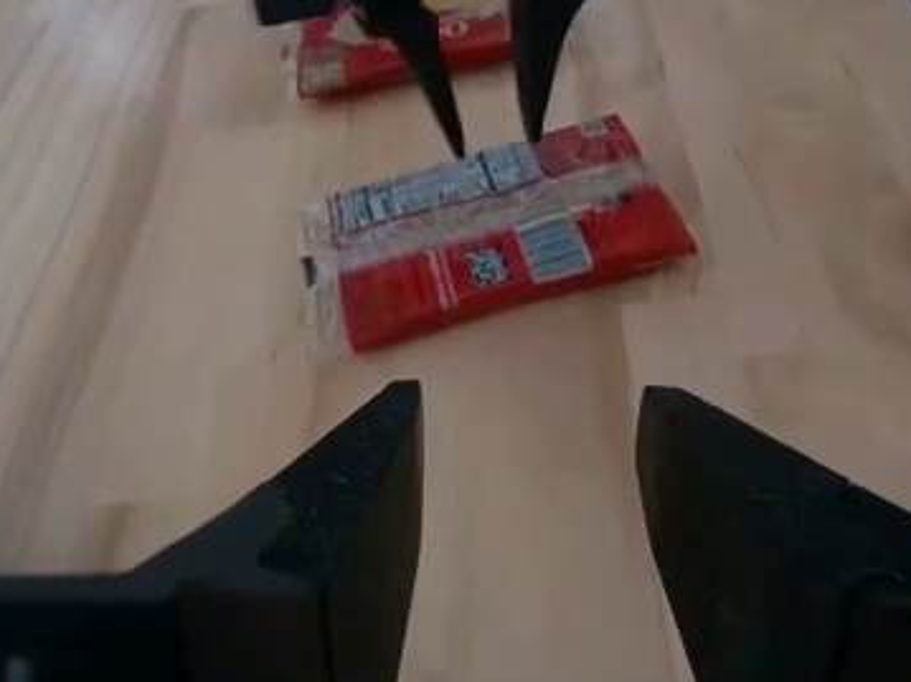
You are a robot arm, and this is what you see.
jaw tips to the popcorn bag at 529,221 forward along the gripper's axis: 28.2 centimeters.
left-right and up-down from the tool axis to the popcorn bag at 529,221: Right 1.9 centimeters; down 5.1 centimeters.
